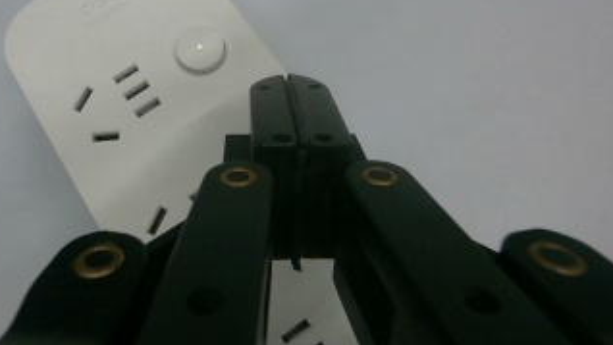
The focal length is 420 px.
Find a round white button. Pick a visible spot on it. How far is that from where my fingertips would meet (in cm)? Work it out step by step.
Where the fingertips would meet: at (275, 113), depth ≈ 10.8 cm
Round white button: at (201, 43), depth ≈ 12.7 cm
Ahead = object depth − fingertip depth = 12.7 − 10.8 = 1.9 cm
Right of the fingertips ≈ -2.1 cm
Down from the fingertips ≈ -2.2 cm
Straight-line distance = √(ahead² + right² + down²) = √(1.9² + (-2.1)² + (-2.2)²) = 3.6 cm
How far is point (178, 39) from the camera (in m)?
0.13
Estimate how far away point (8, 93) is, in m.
0.16
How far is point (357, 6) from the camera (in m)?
0.16
